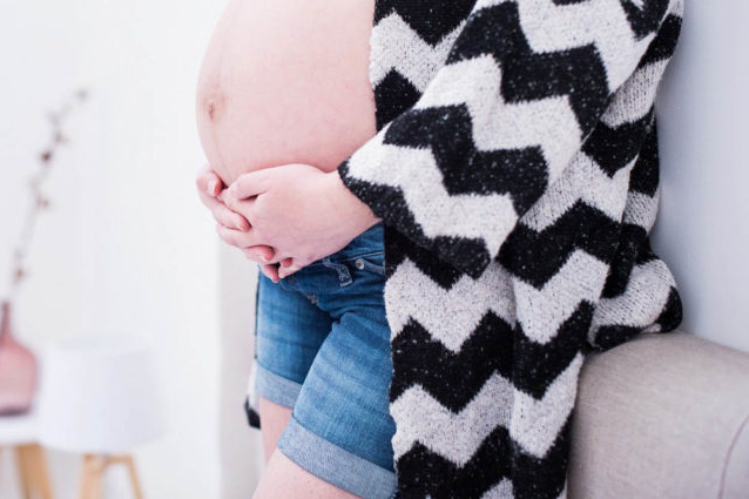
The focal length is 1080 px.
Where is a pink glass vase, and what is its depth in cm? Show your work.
Pixel: (5, 372)
Endpoints: (4, 415), (6, 301)
Apparent size = √((6 − 4)² + (415 − 301)²) = 114 px
True size ≈ 27.8 cm
Depth = focal length × true size ÷ apparent size = 1080 × 27.8 ÷ 114 = 263.4 cm
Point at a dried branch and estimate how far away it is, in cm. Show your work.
Pixel: (36, 188)
Endpoints: (6, 298), (76, 92)
Apparent size = √((76 − 6)² + (298 − 92)²) = 218 px
True size ≈ 59.5 cm
Depth = focal length × true size ÷ apparent size = 1080 × 59.5 ÷ 218 = 294.8 cm
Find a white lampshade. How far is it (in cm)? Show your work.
Pixel: (99, 396)
Endpoints: (39, 424), (153, 370)
Apparent size = √((153 − 39)² + (424 − 370)²) = 126 px
True size ≈ 27.1 cm
Depth = focal length × true size ÷ apparent size = 1080 × 27.1 ÷ 126 = 232.3 cm
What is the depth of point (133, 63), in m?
2.866
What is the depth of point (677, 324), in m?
1.418
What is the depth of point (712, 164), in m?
1.391
